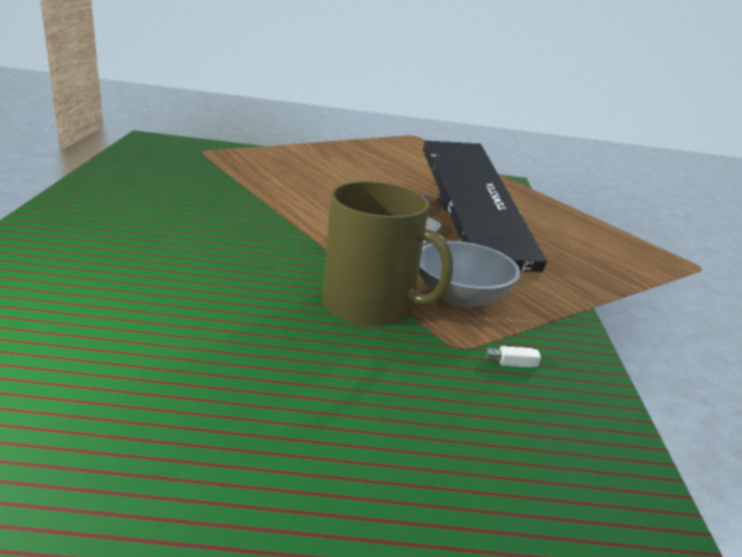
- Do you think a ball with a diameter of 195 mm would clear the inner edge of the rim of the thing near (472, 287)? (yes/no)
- no
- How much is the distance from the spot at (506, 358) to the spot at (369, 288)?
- about 129 mm
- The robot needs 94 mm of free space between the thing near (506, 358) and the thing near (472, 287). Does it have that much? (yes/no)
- no
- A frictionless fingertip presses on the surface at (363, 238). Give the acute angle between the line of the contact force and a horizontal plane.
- about 0°
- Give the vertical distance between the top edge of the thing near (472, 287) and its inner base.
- about 35 mm
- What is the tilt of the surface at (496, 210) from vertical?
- about 78°
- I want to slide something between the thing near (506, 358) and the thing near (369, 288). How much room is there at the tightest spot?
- about 58 mm
